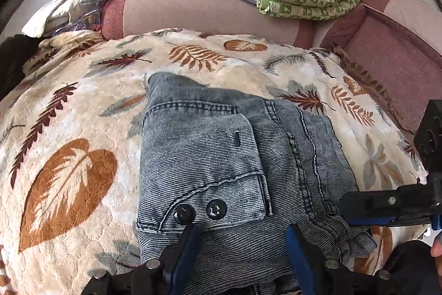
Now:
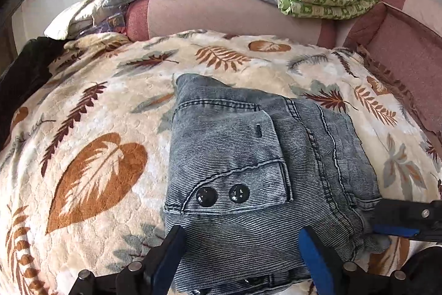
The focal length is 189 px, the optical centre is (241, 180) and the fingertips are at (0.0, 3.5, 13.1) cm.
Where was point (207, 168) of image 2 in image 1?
[183, 184]
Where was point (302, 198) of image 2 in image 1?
[282, 210]
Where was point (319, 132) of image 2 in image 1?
[299, 136]
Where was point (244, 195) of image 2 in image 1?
[221, 211]
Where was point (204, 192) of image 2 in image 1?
[182, 211]
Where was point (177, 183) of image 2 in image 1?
[151, 200]
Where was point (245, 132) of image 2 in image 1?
[222, 140]
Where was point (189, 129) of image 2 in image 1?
[161, 137]
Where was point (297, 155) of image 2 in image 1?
[276, 164]
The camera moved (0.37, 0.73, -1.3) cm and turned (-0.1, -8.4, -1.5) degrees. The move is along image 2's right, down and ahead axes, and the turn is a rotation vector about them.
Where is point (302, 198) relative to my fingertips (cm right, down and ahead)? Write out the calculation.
Same point in image 1: (282, 210)
Lens distortion: too large to triangulate
Depth by eye ≈ 13.7 cm
Right of the camera ≈ 4.7 cm
Down from the camera ≈ 1.4 cm
Offset = (right, down, depth) - fingertips = (4.7, 1.4, 13.7) - (0.0, 3.5, 13.1) = (4.7, -2.1, 0.6) cm
Is that point where the fingertips would close? no
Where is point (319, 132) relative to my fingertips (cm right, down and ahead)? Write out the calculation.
Same point in image 1: (299, 136)
Lens distortion: too large to triangulate
Depth by eye ≈ 18.2 cm
Right of the camera ≈ 8.3 cm
Down from the camera ≈ -4.9 cm
Offset = (right, down, depth) - fingertips = (8.3, -4.9, 18.2) - (0.0, 3.5, 13.1) = (8.3, -8.4, 5.1) cm
Is that point where the fingertips would close? no
